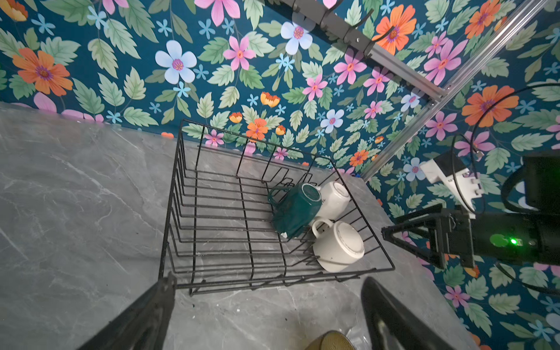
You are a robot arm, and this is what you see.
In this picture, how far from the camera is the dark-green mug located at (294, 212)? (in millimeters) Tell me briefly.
417 mm from the camera.
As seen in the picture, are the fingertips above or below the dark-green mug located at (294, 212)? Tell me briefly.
In the picture, the fingertips are below the dark-green mug located at (294, 212).
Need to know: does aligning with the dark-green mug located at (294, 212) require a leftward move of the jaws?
No.
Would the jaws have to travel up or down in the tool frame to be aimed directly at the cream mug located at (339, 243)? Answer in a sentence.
It's down.
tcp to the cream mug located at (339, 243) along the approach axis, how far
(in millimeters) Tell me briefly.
242 mm more.
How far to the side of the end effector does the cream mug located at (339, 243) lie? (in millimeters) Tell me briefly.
From here, 151 mm to the right.
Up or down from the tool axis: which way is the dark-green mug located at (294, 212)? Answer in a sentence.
Move down.
